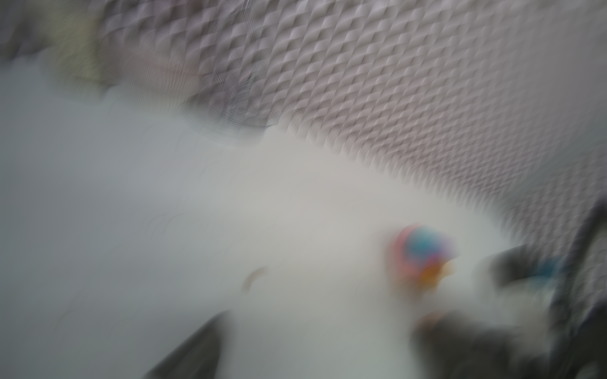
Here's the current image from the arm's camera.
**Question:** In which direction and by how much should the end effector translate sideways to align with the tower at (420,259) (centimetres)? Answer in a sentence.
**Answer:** The lateral shift required before the jaws line up with the tower at (420,259) is 14 cm to the right.

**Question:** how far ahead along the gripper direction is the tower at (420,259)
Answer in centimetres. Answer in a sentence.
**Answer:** Counting only the direction the gripper points, the tower at (420,259) is ahead of the jaw tips by 18 cm.

